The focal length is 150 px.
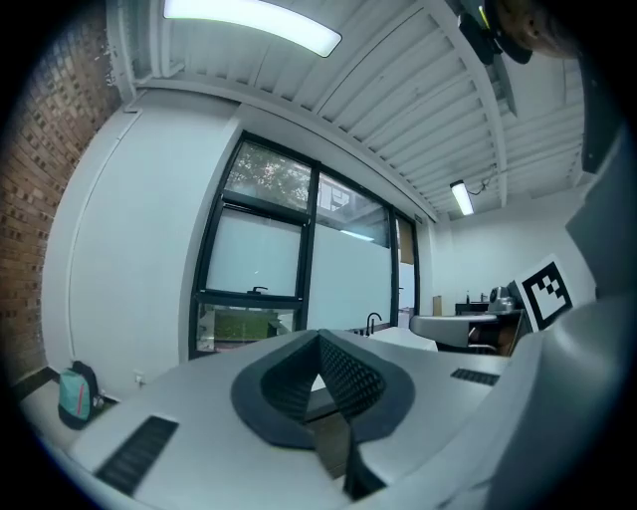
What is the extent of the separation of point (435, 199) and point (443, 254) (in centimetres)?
162.6

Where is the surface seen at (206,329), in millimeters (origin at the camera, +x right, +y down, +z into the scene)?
(-1086, 707, 1151)

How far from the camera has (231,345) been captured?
4.117 ft

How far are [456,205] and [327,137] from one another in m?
4.088

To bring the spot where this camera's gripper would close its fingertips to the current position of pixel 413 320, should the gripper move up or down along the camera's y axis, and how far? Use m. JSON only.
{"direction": "down", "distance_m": 0.031}

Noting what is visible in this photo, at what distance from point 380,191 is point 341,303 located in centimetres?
234.6

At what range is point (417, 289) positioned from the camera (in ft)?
11.590

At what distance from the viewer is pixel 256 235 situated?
1540 millimetres

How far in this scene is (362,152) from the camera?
1991 millimetres

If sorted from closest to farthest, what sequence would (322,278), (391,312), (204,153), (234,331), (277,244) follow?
(204,153) < (234,331) < (277,244) < (322,278) < (391,312)

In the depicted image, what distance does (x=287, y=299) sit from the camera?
1580mm

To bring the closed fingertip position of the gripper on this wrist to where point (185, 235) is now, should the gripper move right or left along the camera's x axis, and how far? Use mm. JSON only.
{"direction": "left", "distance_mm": 975}

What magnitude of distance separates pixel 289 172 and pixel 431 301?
13.864ft

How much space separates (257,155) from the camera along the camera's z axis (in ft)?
5.345

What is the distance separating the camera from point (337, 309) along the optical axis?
80.85 inches

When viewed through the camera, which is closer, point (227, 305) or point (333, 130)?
point (227, 305)

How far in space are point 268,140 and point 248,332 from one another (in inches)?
93.78

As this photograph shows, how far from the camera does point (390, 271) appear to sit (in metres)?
2.969

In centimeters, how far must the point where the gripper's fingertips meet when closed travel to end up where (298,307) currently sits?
163.9

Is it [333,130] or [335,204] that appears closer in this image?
[333,130]

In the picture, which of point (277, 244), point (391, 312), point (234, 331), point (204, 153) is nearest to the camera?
point (204, 153)

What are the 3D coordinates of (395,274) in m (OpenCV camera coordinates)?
(1.587, 0.401, 2.954)

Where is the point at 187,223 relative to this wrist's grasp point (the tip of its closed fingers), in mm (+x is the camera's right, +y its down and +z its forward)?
(-977, -286, 768)

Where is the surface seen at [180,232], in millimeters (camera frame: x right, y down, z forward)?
(-1007, -165, 849)

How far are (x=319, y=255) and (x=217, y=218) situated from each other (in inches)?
50.63

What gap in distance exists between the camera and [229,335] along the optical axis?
126.2 centimetres
